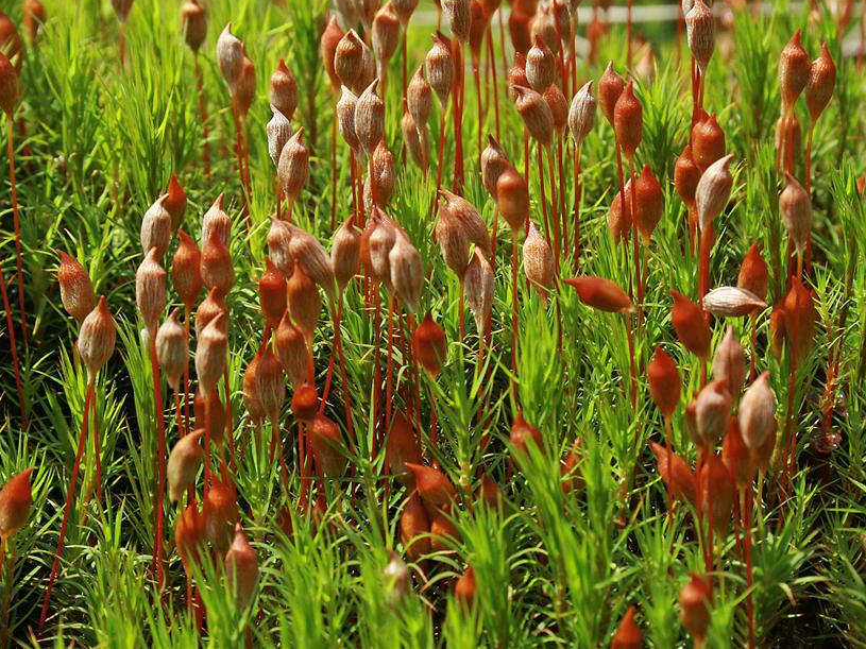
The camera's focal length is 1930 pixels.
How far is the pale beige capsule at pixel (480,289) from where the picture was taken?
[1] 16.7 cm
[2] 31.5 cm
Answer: [1] 16.7 cm
